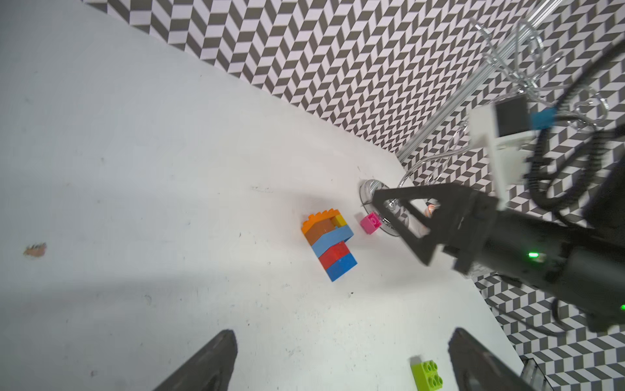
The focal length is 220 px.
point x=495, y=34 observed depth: 64 centimeters
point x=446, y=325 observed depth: 43 centimeters
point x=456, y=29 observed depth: 58 centimeters
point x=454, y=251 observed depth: 19 centimeters
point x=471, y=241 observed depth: 18 centimeters
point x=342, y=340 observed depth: 27 centimeters
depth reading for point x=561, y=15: 59 centimeters
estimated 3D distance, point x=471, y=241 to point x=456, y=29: 66 centimeters
